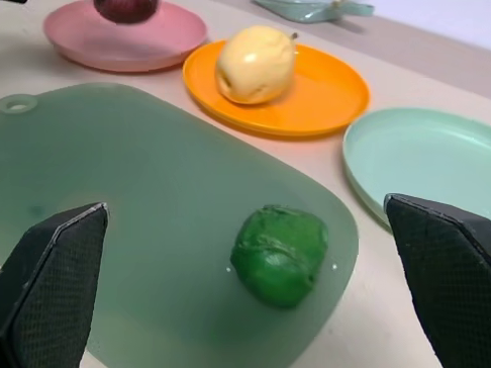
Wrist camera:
<question>What is the Euclidean distance between the fruit at (255, 68) and the orange-yellow plate at (326, 98)? Tell me briefly.</question>
<answer>Approximately 10.0 cm.</answer>
<question>the fruit at (255, 68) broader than 5 cm</question>
<answer>yes</answer>
<question>In terms of distance to the camera, which is greater: the orange-yellow plate at (326, 98) or the fruit at (255, 68)? Tell me briefly.</question>
<answer>The orange-yellow plate is more distant.</answer>
<question>Check which of the red ball at (130, 5) and the pink plate at (156, 43) is farther from the camera. Tell me briefly.</question>
<answer>My answer is the pink plate.</answer>
